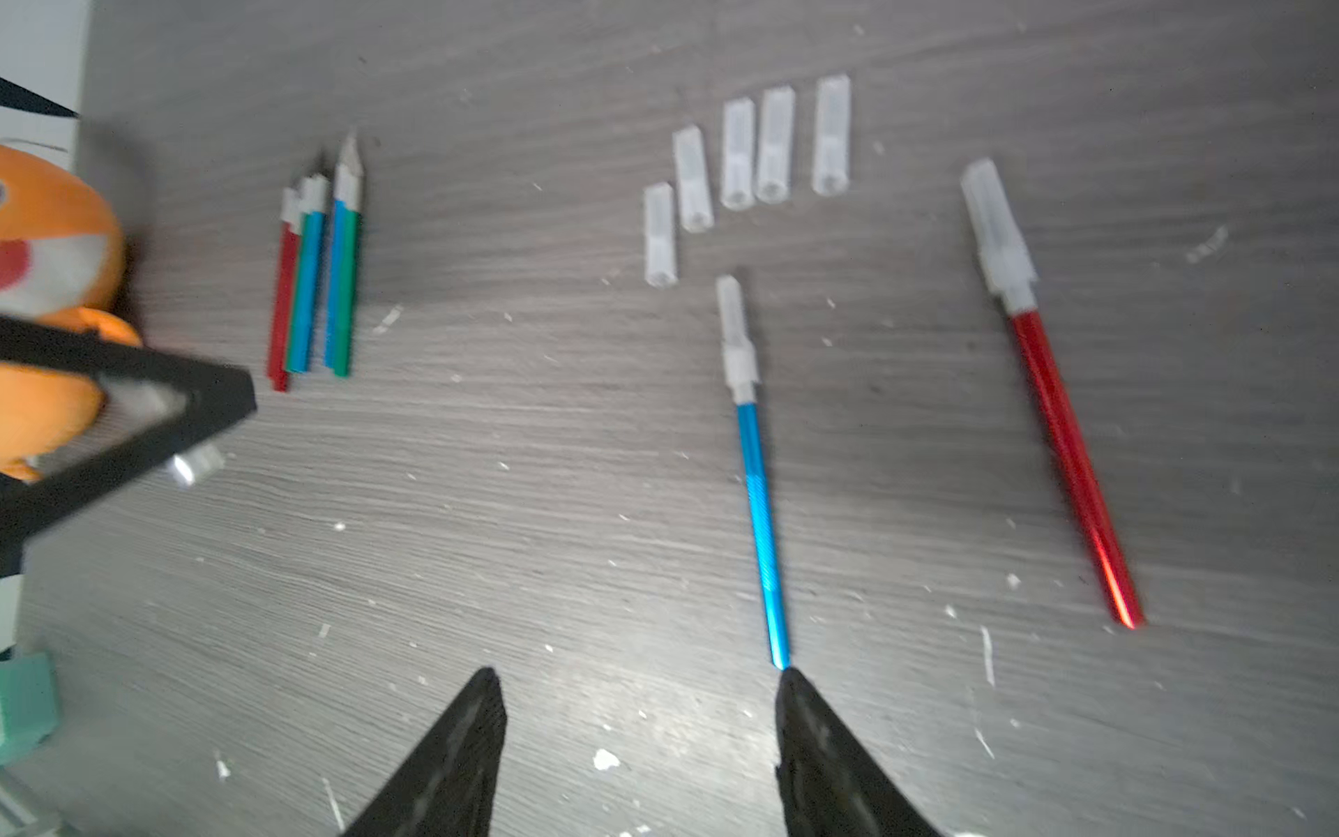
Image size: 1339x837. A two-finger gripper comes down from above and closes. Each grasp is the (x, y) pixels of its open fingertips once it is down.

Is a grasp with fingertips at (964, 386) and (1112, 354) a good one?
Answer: Yes

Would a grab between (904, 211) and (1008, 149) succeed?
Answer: No

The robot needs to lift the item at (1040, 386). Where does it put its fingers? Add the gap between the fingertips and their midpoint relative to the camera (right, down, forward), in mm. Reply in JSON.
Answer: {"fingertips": [[988, 393], [1096, 368]], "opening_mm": 30, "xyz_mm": [131, -13, 155]}

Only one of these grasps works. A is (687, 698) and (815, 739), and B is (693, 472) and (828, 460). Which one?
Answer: B

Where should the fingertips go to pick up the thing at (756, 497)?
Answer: [[699, 452], [813, 463]]

